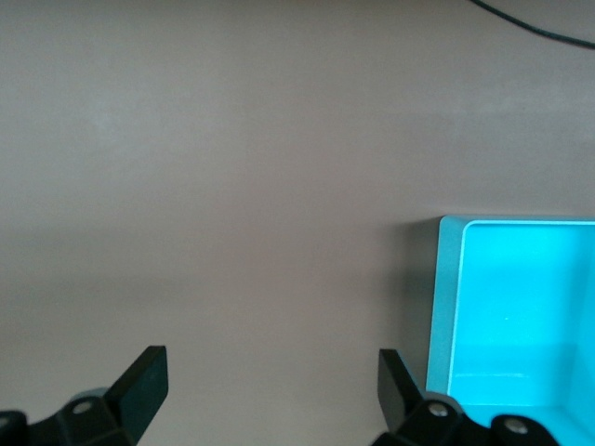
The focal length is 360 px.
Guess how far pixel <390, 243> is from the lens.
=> approx. 51.8 cm
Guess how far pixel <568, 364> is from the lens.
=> approx. 54.5 cm
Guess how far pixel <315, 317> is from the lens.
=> approx. 54.1 cm
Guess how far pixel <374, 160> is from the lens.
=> approx. 49.7 cm
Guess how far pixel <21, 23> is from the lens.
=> approx. 47.3 cm
